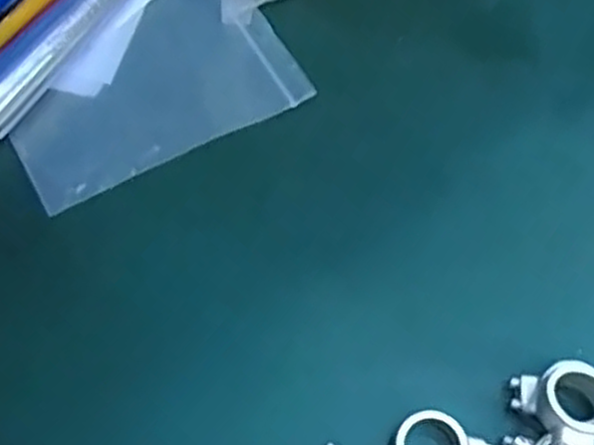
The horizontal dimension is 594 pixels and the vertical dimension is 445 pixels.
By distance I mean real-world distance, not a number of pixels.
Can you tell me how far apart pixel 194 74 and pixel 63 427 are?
158mm

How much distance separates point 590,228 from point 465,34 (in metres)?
0.106

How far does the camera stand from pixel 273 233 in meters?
0.318

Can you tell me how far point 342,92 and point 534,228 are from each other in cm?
10.0

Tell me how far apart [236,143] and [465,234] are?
0.337 ft

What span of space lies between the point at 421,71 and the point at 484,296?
108 millimetres

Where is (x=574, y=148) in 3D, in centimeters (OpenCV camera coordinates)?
(11.8, -3.1, 34.2)

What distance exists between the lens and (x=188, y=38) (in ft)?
1.142

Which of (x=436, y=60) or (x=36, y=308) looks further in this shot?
(x=436, y=60)

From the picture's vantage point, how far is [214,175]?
0.328 meters

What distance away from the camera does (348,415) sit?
28.4cm

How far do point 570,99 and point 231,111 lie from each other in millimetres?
150

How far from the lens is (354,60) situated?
353 millimetres

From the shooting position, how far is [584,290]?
1.022ft

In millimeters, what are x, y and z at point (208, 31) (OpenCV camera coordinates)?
(-39, -84, 352)

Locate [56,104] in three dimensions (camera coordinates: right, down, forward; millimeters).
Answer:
(-104, -51, 340)

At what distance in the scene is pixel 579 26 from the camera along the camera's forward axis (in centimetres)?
37.2

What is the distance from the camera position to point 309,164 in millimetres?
333

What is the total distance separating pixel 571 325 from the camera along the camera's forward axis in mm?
304
